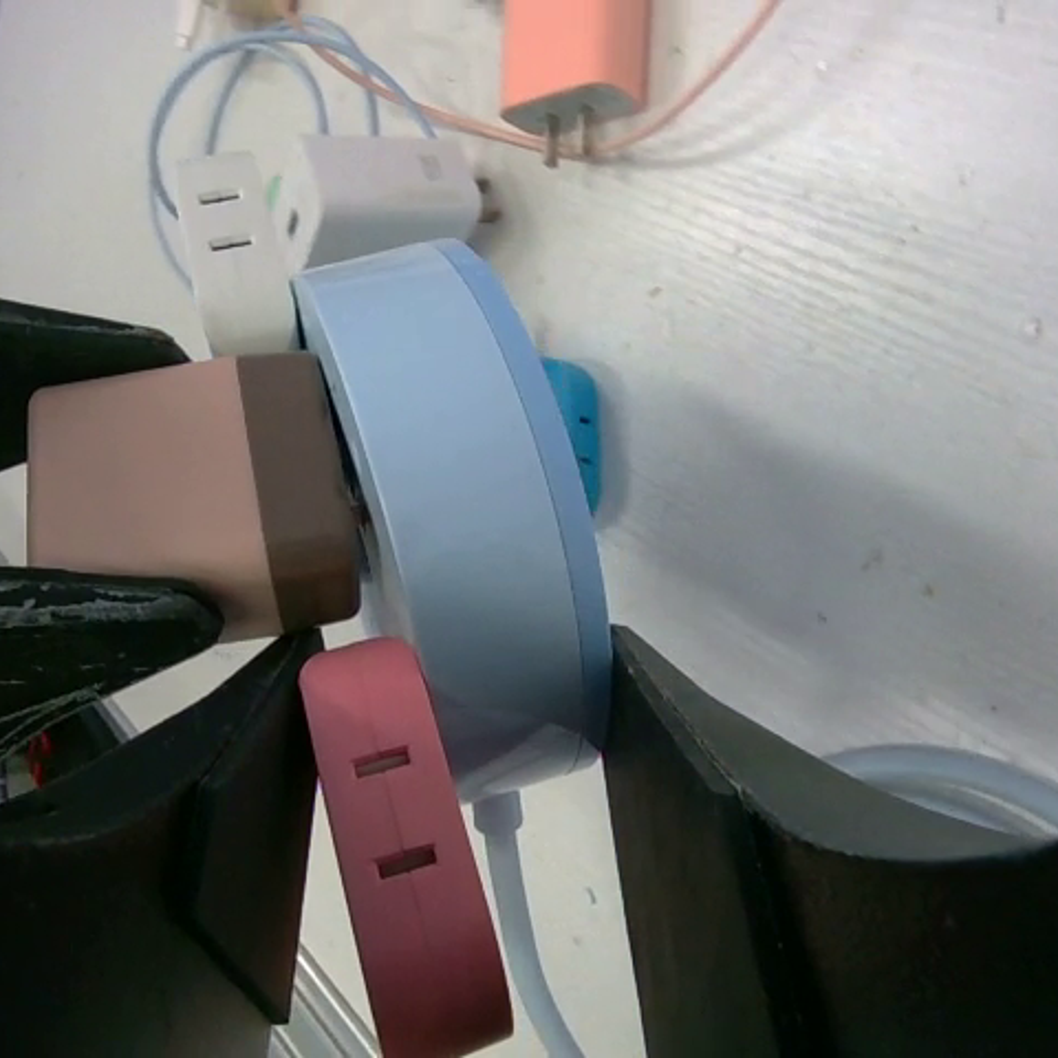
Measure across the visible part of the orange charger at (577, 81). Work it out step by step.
True size ≈ 4.3 cm
Edges: (503, 81), (646, 81)
Size in the image = 646 - 503 = 143 px
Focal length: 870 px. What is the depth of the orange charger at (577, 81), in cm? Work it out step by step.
Distance from the camera = focal length · true size / size in the image = 870 · 4.3 / 143 = 26.2 cm
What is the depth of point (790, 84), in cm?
23.4
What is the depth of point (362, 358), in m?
0.120
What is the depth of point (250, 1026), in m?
0.090
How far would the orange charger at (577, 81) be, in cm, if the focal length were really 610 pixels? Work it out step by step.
Distance from the camera = focal length · true size / size in the image = 610 · 4.3 / 143 = 18.3 cm
